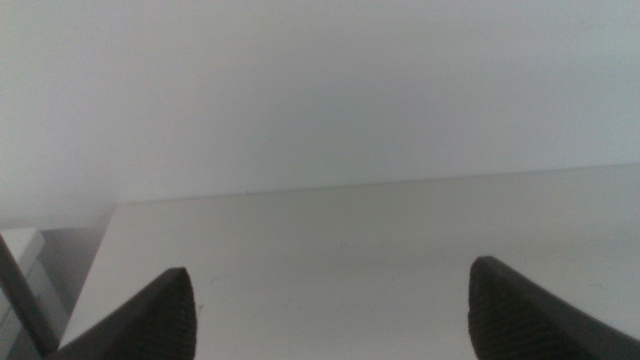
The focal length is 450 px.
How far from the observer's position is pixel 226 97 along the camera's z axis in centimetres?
57.6

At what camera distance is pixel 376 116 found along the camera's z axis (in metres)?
0.606

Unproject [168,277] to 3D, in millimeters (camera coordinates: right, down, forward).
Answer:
(-37, 22, 107)

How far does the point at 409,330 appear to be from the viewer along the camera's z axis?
0.452 metres

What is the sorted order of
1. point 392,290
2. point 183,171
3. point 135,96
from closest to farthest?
1. point 392,290
2. point 135,96
3. point 183,171

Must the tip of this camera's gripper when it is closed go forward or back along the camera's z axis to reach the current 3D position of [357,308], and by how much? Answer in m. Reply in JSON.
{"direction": "forward", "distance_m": 0.357}

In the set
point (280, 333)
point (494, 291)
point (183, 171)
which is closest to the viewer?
point (494, 291)

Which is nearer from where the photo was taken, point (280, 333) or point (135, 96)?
point (280, 333)

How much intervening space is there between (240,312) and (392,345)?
0.159 m

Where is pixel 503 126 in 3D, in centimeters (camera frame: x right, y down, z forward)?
(24.7, -7.7, 62.7)

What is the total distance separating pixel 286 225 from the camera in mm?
595

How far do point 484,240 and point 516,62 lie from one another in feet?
0.762

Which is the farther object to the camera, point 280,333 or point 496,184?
point 496,184

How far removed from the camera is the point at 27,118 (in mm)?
566

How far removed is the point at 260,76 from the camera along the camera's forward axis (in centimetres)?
56.6

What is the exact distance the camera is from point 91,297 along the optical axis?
1.633 ft

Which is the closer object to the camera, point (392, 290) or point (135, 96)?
point (392, 290)

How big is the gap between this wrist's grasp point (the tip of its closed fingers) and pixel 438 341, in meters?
0.361

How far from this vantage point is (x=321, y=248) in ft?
1.820

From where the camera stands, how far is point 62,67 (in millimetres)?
539

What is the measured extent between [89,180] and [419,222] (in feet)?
1.473

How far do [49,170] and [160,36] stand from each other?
0.244 meters

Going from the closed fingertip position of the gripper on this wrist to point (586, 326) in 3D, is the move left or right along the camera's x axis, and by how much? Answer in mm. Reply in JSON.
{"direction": "right", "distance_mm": 43}

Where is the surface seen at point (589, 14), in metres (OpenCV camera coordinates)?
(0.328, -0.208, 0.563)

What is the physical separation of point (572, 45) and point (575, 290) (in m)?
0.308

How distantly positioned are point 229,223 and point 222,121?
0.443 ft

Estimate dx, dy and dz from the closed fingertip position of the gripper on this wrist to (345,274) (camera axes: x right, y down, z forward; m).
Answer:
(0.020, 0.077, 0.399)
